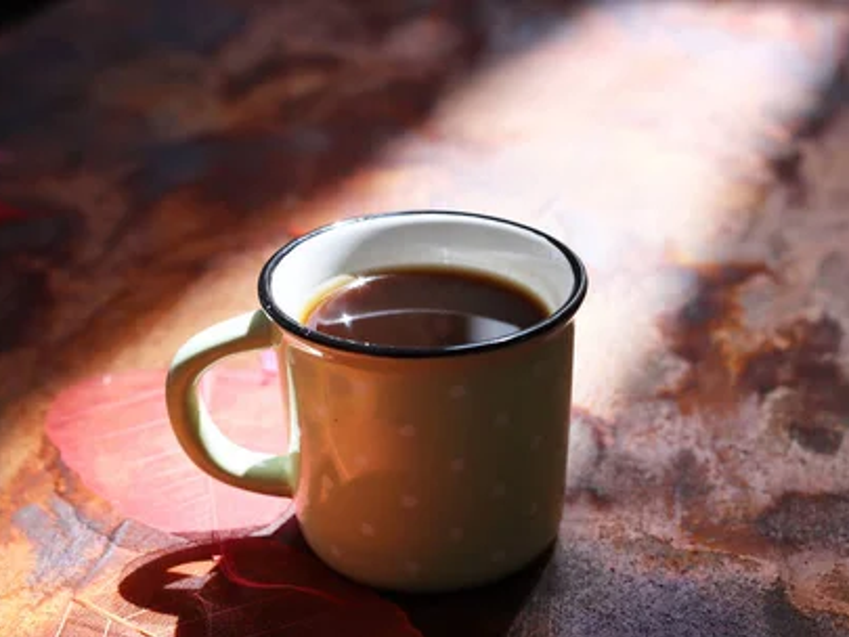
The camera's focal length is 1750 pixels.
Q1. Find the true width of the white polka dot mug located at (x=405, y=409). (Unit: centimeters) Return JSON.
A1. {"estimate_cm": 9.9}

